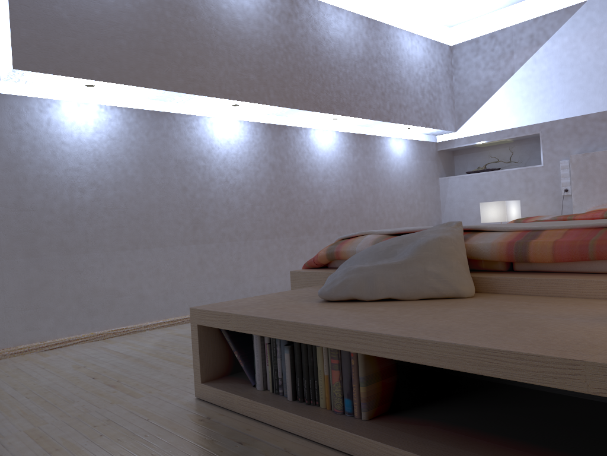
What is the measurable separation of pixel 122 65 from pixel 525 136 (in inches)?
140

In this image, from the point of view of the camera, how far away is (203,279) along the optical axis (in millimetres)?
3367

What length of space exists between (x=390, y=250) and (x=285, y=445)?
74 centimetres

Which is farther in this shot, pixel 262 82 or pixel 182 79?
pixel 262 82

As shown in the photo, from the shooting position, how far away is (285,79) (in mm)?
3615

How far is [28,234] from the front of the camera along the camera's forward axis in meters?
2.68

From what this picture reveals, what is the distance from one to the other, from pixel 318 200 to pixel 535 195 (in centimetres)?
195

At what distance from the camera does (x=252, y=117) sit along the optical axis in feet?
12.1

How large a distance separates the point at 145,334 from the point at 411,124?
287cm

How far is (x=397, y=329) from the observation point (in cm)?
120

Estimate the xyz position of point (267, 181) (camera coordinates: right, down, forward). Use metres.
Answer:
(-0.26, -0.33, 3.76)

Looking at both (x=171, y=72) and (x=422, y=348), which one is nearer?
(x=422, y=348)

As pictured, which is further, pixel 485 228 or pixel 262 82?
pixel 262 82

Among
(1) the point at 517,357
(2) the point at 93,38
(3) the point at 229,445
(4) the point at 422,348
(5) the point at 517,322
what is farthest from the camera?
(2) the point at 93,38

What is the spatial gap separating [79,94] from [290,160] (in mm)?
1552

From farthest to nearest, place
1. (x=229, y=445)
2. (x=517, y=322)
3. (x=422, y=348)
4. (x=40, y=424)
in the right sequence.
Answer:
(x=40, y=424) → (x=229, y=445) → (x=517, y=322) → (x=422, y=348)

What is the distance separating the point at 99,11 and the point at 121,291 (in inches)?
59.5

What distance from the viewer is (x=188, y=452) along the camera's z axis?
1336mm

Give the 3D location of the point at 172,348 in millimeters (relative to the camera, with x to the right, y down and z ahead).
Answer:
(-642, 587, 2572)

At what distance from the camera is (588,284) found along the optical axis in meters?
1.45

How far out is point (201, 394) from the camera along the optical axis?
1.74m

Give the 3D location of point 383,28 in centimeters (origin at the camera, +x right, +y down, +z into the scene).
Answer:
(67, -166, 438)

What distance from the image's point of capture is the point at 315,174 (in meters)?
4.08
